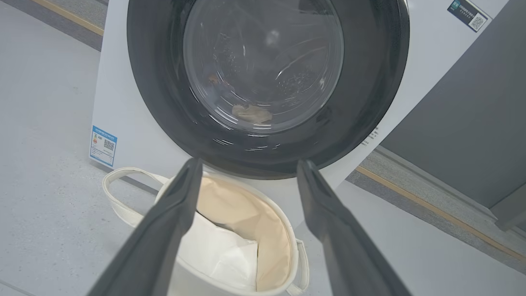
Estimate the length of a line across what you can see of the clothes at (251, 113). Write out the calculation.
Actual span: about 9.7 cm
Edges: (232, 109), (270, 118)
Span in pixels = sqrt((270 - 232)^2 + (118 - 109)^2) = 39 px
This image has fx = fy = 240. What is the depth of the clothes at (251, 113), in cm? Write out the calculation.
Distance = focal length * actual span / span in pixels = 240 * 9.7 / 39 = 59.7 cm
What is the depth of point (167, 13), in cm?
43.7
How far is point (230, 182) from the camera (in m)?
0.608
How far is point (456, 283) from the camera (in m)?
1.118
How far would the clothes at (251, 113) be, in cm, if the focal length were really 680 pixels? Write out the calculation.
Distance = focal length * actual span / span in pixels = 680 * 9.7 / 39 = 169.1 cm
